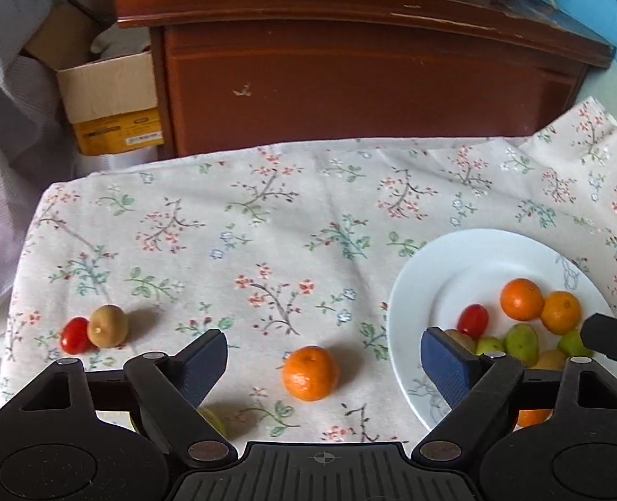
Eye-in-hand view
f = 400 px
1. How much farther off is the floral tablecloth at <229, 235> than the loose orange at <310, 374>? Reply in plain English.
Close to 91 mm.
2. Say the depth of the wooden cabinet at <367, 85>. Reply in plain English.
I'd say 328 mm.
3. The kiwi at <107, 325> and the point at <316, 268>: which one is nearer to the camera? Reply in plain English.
The kiwi at <107, 325>, it seems.
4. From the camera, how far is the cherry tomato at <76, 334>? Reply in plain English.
Roughly 222 mm.
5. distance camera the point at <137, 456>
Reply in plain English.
About 56 mm from the camera.
